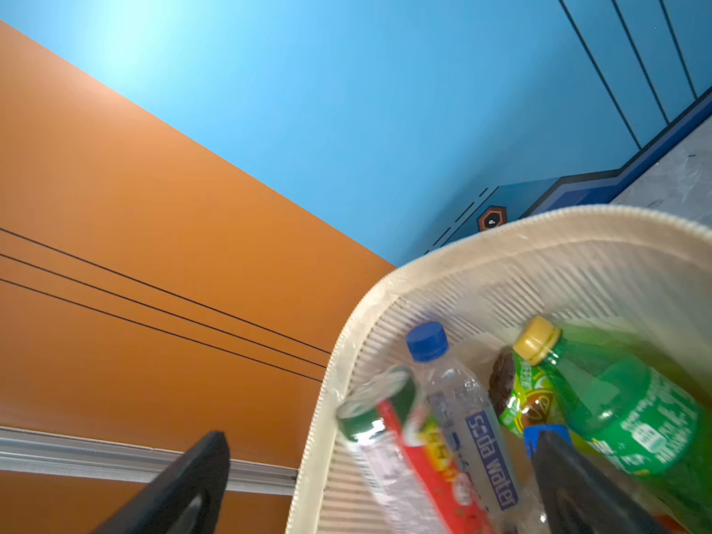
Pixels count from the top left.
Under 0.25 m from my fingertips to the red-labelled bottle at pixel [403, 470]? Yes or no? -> yes
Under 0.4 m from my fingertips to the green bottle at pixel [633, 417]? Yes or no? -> yes
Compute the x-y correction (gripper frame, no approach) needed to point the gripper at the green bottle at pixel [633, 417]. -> 0.143 m right; 0.059 m down
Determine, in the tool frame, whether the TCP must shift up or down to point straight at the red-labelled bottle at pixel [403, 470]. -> down
